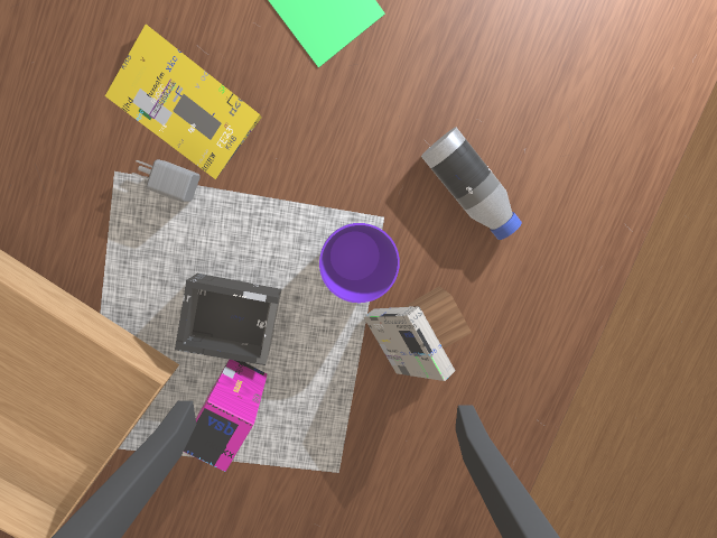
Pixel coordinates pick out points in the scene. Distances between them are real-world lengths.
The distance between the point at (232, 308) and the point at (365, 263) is 149 mm.
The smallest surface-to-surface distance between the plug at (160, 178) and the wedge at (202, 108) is 6 mm.
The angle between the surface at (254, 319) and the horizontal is 0°.
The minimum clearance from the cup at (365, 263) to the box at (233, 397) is 124 mm.
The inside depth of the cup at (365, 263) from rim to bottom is 57 mm.
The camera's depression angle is 80°.
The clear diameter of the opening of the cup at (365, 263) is 73 mm.
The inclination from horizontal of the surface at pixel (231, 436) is 0°.
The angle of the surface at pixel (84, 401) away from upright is 90°.
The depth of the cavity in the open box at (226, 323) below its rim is 38 mm.
